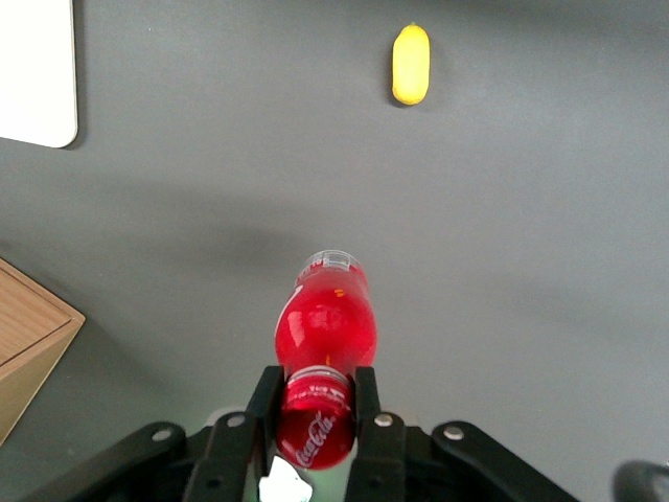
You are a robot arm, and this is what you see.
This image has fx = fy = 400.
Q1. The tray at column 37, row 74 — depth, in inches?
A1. About 20.4 inches.

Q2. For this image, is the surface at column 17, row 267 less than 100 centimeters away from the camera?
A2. yep

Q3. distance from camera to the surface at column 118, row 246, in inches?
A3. The surface at column 118, row 246 sits about 23.4 inches away.

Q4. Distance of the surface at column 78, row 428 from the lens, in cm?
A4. Roughly 71.6 centimeters.

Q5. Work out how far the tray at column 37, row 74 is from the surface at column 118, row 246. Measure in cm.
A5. 24.3 centimeters

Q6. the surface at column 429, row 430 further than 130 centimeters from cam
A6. nope

